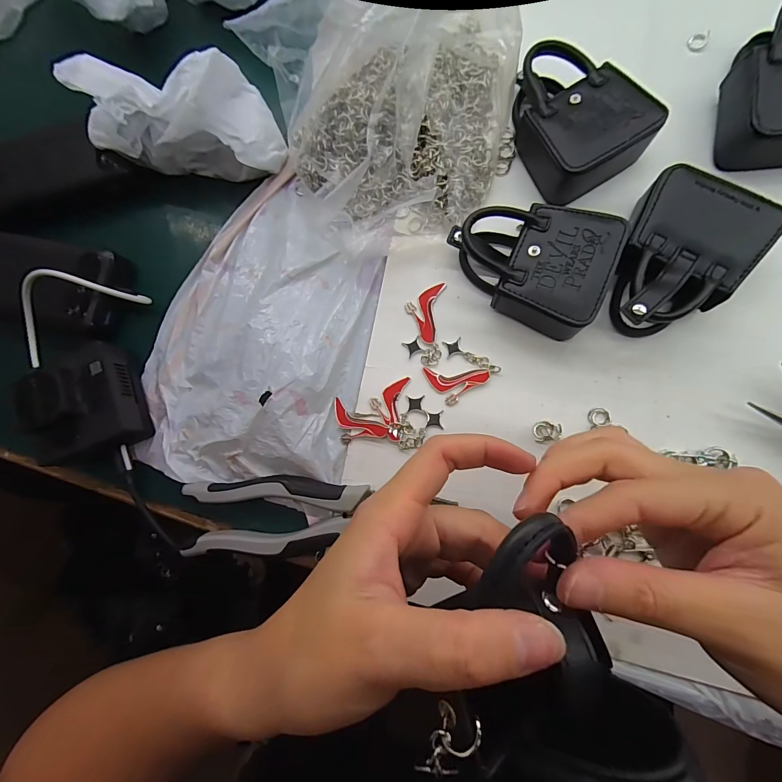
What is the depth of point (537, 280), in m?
0.229
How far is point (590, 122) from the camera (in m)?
0.237
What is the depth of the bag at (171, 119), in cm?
27.3
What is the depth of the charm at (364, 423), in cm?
26.6
